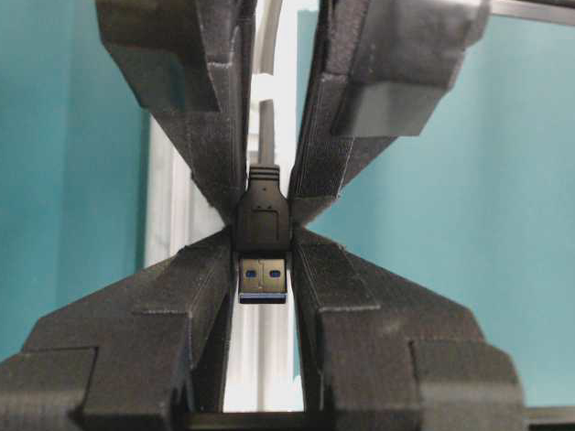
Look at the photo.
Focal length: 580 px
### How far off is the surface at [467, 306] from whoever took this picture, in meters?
Estimated at 0.262m.

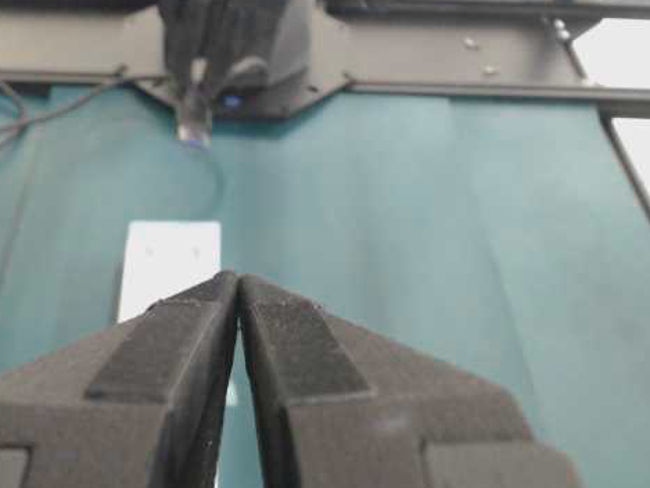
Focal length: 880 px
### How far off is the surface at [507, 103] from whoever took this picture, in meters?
Estimated at 0.776m.

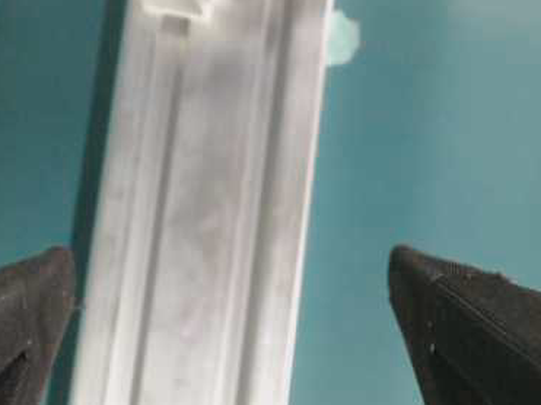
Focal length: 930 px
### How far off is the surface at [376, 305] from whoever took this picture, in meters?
Estimated at 0.290m.

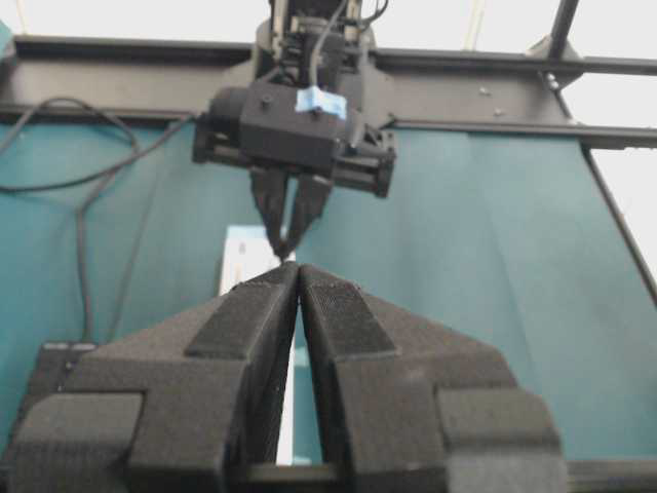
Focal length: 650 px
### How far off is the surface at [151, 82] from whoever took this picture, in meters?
Estimated at 0.796m.

